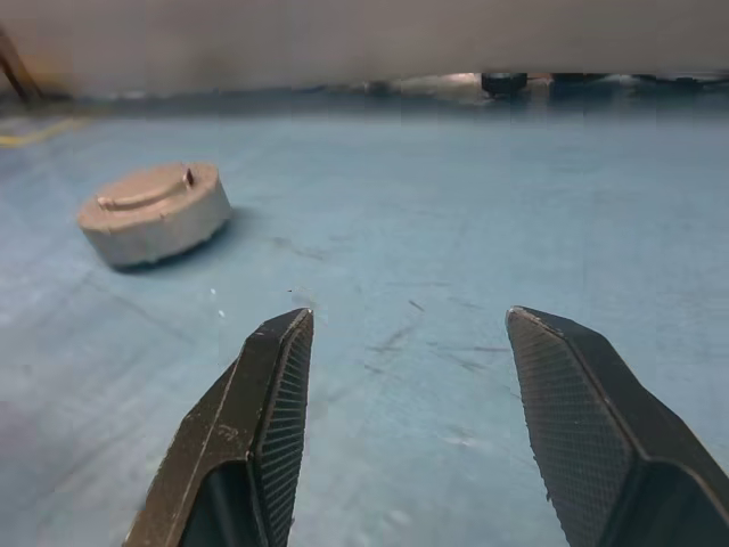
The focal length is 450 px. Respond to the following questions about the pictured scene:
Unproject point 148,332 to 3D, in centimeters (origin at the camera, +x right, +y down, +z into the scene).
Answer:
(-10.8, 3.0, 23.2)

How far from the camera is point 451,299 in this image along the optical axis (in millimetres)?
219

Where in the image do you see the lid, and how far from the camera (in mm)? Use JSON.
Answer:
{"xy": [146, 189], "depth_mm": 276}

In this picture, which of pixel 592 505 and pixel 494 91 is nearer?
pixel 592 505

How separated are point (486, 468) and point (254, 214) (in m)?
0.23

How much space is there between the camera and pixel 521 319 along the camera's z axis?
3.82 inches

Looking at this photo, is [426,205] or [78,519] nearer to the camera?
[78,519]

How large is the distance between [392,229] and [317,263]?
0.05m

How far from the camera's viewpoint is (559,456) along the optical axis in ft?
0.26

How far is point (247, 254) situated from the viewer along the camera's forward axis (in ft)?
0.92

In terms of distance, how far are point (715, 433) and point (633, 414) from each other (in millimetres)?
119

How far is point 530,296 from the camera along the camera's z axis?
0.695ft

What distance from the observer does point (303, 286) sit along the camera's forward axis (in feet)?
0.80

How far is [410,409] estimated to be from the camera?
0.563ft

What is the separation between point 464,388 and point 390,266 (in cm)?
9.0

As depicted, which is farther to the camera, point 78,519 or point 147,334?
point 147,334

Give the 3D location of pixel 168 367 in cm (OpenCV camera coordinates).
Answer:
(-8.8, 4.4, 20.9)

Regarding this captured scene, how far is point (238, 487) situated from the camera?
0.201 feet
